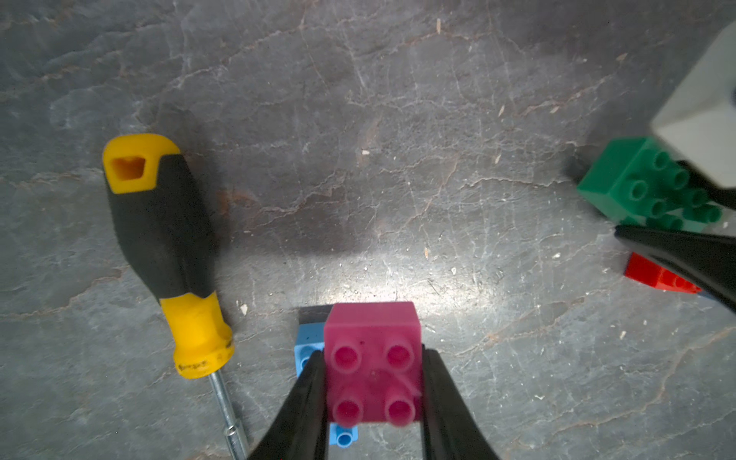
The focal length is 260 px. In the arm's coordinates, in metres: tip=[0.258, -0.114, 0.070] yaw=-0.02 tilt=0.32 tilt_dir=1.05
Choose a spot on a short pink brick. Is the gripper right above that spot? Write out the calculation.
Short pink brick: at (372, 359)
Going straight down, the gripper lands at: (371, 369)
Gap right in the picture ~ -0.001 m
Gap up in the picture ~ 0.012 m
Picture right, in the arm's axes = (cos(yaw), sin(yaw)) = (cos(-0.02), sin(-0.02)) = (1.000, -0.020)
Picture up, in the arm's axes = (-sin(yaw), cos(yaw)) = (0.020, 1.000)
Move = gap right * picture right + gap up * picture up = -0.001 * (1.000, -0.020) + 0.012 * (0.020, 1.000) = (-0.001, 0.012) m
New position = tip + move = (0.258, -0.114) + (-0.001, 0.012) = (0.257, -0.102) m
Length of the move = sqrt((-0.001)**2 + 0.012**2) = 0.012 m
Lined up (within 0.02 m)? 0.012 < 0.02, so yes
